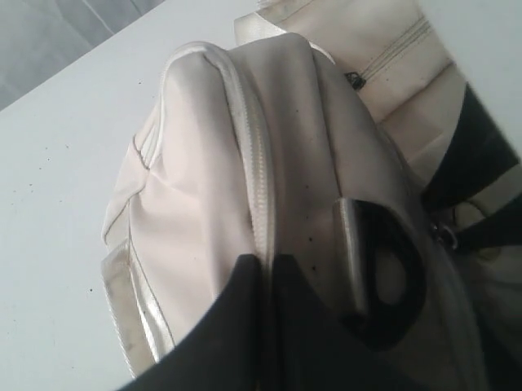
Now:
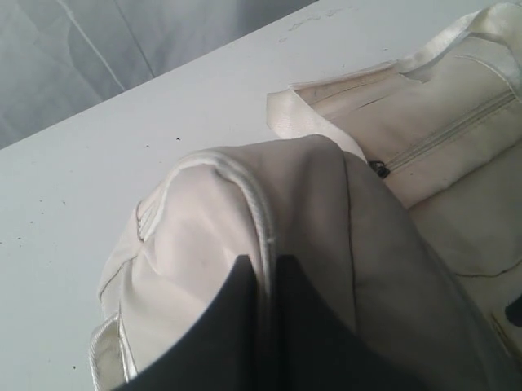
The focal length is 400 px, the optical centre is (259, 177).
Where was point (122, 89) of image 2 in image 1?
[112, 33]
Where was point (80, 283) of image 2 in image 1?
[89, 215]
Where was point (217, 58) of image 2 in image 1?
out of view
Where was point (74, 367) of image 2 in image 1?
[91, 289]
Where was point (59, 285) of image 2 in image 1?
[71, 220]
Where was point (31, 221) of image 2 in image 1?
[39, 168]
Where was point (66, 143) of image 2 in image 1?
[64, 92]
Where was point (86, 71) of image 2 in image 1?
[74, 20]
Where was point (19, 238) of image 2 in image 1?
[30, 184]
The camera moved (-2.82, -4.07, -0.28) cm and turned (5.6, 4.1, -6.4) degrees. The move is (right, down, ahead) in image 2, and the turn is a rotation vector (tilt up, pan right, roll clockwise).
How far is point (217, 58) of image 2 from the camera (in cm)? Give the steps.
Match in image 1: out of view, so can't triangulate
Depth by eye ≈ 50.3 cm
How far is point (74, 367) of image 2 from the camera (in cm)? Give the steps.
Match in image 1: (91, 289)
Lens distortion: small
With the camera's turn undone = (91, 289) rotated by (-5.6, -4.1, 6.4) degrees = (36, 315)
Shift in y = 315 - 367 = -52 px
Pixels from centre = 315 - 177 = 138 px
Depth = (focal length * move down - pixels from centre * move ahead) / shift = (400 * (-4.07) - 138 * (-0.28)) / (-52) = (-1628 - (-38.64)) / (-52) = -1589.36 / (-52) = 30.6 cm
